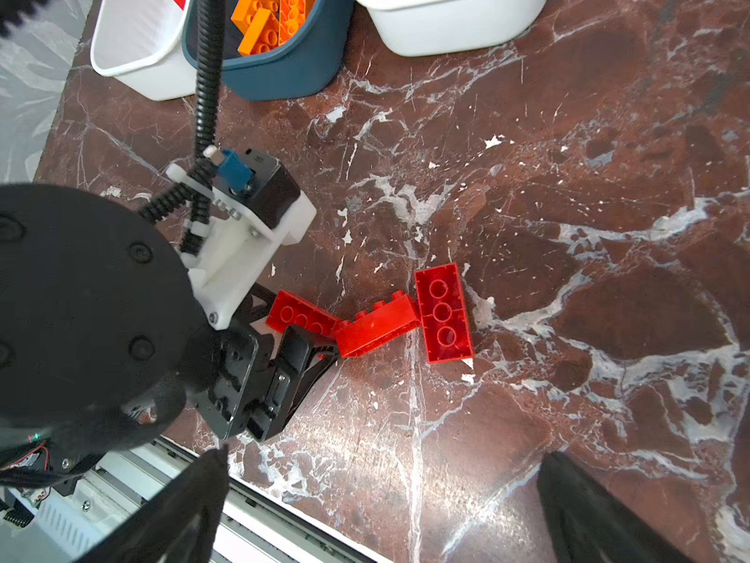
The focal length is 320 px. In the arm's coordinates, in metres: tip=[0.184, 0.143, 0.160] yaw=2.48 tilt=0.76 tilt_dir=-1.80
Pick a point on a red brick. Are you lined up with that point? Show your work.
Red brick: at (298, 314)
Going straight down, the gripper lands at: (452, 400)
Offset right in the picture ≈ -0.116 m
Offset up in the picture ≈ 0.062 m
Picture right, in the arm's axes = (cos(yaw), sin(yaw)) = (cos(2.48), sin(2.48)) = (-0.789, 0.614)
Picture up, in the arm's axes = (-sin(yaw), cos(yaw)) = (-0.614, -0.789)
Move = offset right · picture right + offset up · picture up = -0.116 · (-0.789, 0.614) + 0.062 · (-0.614, -0.789) = (0.053, -0.120) m
Target = tip + move = (0.184, 0.143) + (0.053, -0.120) = (0.237, 0.023) m
Length of the move = √(0.053² + (-0.120)²) = 0.131 m
Lined up (within 0.02 m)? 0.131 ≥ 0.02, so no
